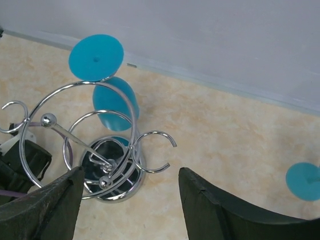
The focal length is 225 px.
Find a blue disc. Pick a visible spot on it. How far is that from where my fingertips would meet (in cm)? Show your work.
Where the fingertips would meet: pixel (131, 169), depth ≈ 14.9 cm
Blue disc: pixel (304, 180), depth ≈ 43.4 cm
Forward = object depth − fingertip depth = 43.4 − 14.9 = 28.5 cm
Right of the fingertips ≈ 33.2 cm
Down from the fingertips ≈ 6.1 cm
Distance = √(forward² + right² + down²) = √(28.5² + 33.2² + 6.1²) = 44.2 cm
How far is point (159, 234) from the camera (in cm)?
44.1
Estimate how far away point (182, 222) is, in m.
0.442
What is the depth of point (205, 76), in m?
0.529
